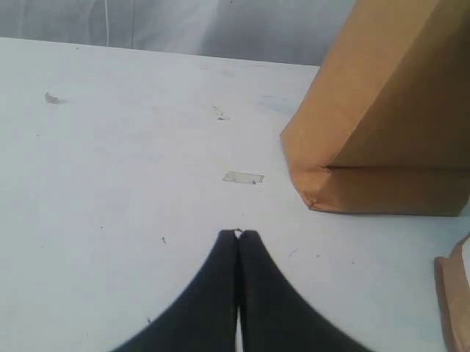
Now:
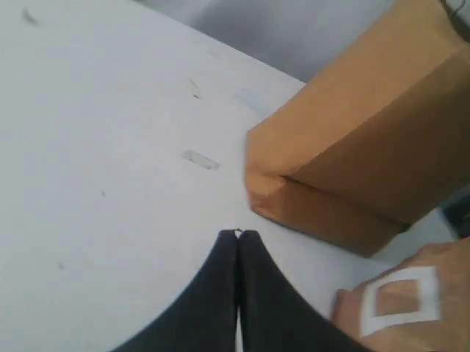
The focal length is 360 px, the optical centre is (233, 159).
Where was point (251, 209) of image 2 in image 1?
[309, 208]
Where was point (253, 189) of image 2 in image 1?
[304, 188]
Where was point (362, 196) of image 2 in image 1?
[417, 157]
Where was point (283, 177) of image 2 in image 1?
[327, 167]
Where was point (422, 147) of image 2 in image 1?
[459, 85]
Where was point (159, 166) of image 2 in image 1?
[206, 198]
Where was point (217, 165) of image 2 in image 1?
[261, 177]
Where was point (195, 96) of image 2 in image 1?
[220, 119]
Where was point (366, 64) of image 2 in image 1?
[366, 27]
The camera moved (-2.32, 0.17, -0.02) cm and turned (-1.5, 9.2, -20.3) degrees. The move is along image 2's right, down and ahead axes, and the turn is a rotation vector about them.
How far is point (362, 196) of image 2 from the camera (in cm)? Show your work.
In image 1: (417, 157)
Lens distortion: small
With the camera's turn undone = (417, 157) rotated by (1.5, -9.2, 20.3) degrees = (342, 198)
Disparity in x = 342 - 362 = -20 px
Pixels from centre = 342 - 233 = 109 px
Depth = (focal length * move right - pixels from centre * move ahead) / disparity = (360 * (-2.32) - 109 * (-0.02)) / (-20) = (-835.2 - (-2.18)) / (-20) = -833.02 / (-20) = 41.7 cm
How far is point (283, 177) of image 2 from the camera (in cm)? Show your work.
In image 1: (327, 167)
Lens distortion: small
With the camera's turn undone = (327, 167) rotated by (1.5, -9.2, 20.3) degrees = (262, 179)
Disparity in x = 262 - 283 = -21 px
Pixels from centre = 262 - 233 = 29 px
Depth = (focal length * move right - pixels from centre * move ahead) / disparity = (360 * (-2.32) - 29 * (-0.02)) / (-21) = (-835.2 - (-0.58)) / (-21) = -834.62 / (-21) = 39.7 cm
